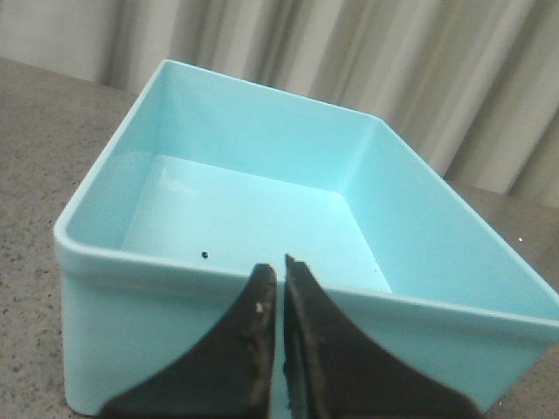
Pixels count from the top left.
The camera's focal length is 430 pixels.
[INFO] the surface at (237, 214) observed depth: 39 centimetres
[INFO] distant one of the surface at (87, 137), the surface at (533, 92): the surface at (533, 92)
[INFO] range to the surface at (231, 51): 62 centimetres
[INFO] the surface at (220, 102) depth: 43 centimetres
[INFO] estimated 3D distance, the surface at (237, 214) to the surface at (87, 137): 18 centimetres
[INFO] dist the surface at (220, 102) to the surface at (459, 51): 42 centimetres
